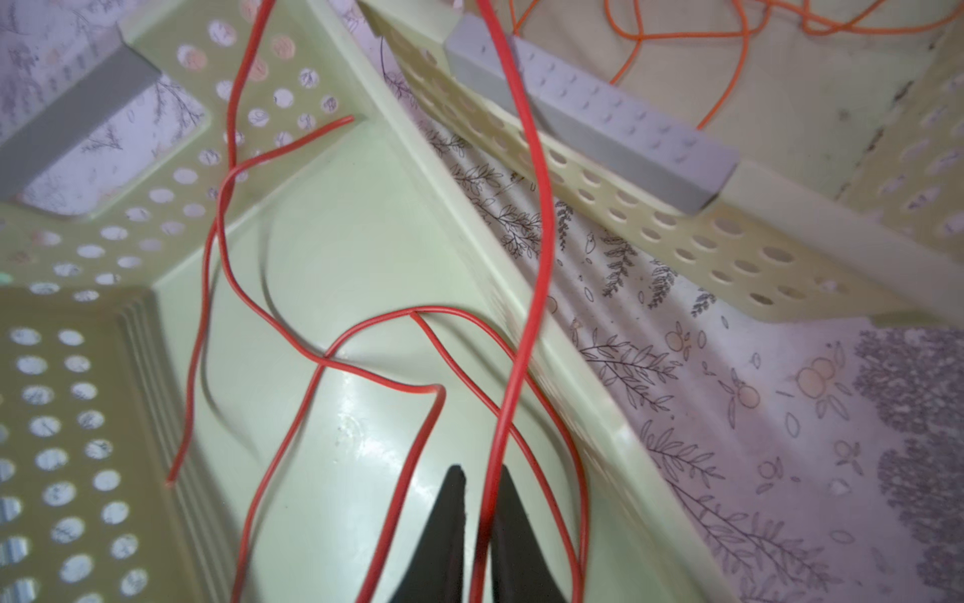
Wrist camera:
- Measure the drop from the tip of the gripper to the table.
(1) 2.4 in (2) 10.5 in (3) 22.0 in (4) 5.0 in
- 1
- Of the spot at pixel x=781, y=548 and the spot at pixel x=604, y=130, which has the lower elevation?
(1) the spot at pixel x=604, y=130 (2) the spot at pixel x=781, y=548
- 2
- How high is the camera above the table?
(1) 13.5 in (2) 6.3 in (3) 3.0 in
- 2
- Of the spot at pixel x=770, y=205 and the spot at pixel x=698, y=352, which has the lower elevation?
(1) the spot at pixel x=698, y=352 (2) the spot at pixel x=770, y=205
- 1
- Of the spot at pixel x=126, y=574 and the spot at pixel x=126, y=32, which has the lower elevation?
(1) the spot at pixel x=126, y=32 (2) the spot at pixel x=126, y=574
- 2
